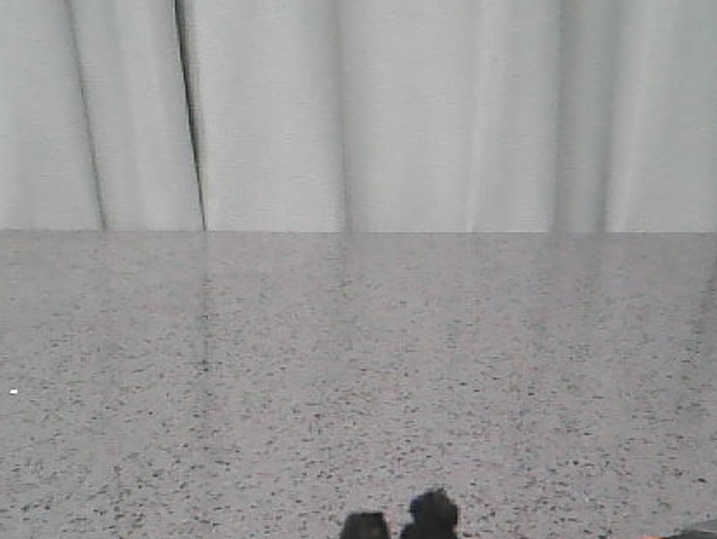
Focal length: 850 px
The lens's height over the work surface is 17 centimeters.
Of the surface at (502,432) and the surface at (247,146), the surface at (247,146) is higher.
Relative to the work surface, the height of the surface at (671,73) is 12 centimeters.
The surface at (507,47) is 13 centimeters above the work surface.
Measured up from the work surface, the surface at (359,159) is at 5 centimeters.
